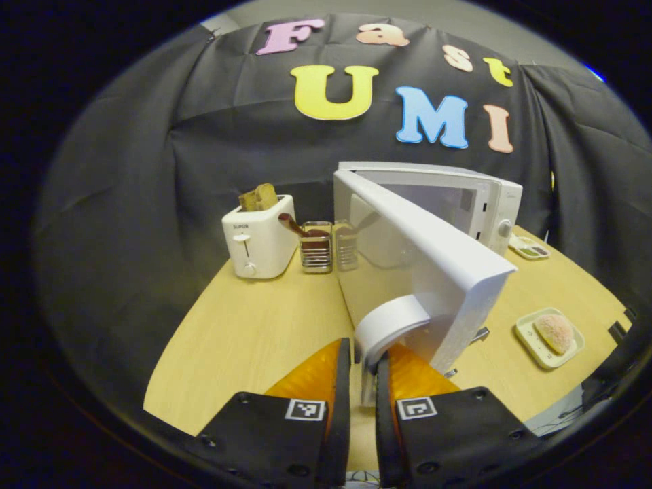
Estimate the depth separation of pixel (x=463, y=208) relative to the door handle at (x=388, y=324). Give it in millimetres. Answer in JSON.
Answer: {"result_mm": 350}
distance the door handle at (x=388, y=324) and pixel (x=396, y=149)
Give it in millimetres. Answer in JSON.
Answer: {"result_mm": 882}
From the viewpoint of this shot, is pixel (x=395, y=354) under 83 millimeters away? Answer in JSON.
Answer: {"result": false}
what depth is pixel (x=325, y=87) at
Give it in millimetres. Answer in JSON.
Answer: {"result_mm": 649}
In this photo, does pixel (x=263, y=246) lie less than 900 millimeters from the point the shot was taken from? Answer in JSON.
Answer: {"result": true}
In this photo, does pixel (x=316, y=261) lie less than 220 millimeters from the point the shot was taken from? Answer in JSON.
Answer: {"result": false}
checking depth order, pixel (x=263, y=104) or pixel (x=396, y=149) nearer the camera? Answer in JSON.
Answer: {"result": "pixel (x=263, y=104)"}
